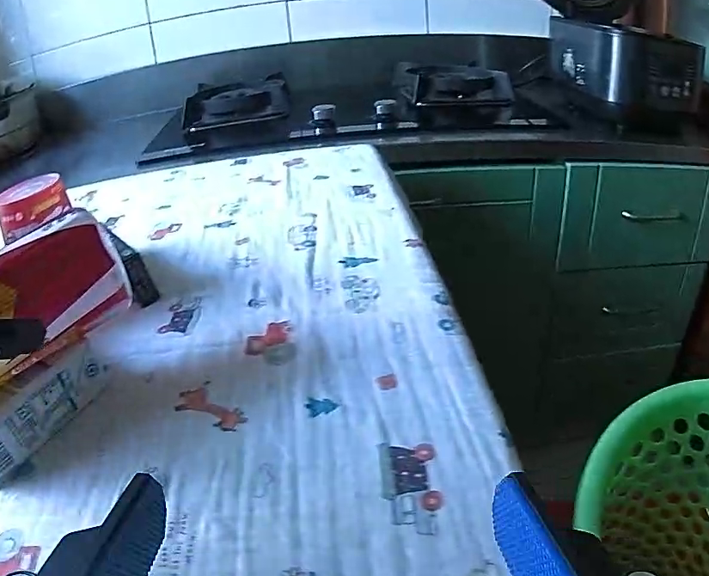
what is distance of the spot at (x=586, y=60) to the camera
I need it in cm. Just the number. 85.6
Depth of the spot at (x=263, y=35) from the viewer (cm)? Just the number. 114.1
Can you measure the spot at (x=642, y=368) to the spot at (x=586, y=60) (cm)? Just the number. 67.7
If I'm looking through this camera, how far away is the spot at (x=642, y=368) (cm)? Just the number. 107.4
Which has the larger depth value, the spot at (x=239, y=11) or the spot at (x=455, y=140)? spot at (x=239, y=11)
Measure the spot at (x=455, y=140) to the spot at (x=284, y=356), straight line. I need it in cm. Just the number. 57.1
